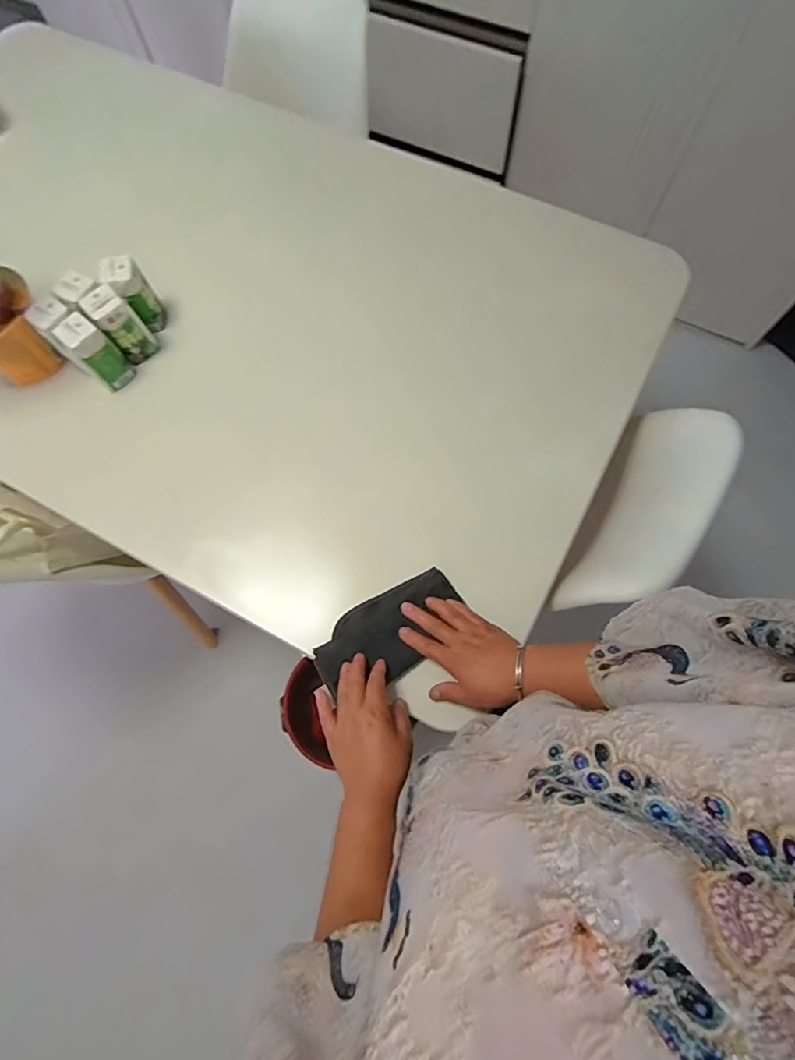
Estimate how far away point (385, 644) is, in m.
0.61
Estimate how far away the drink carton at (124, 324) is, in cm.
72.4
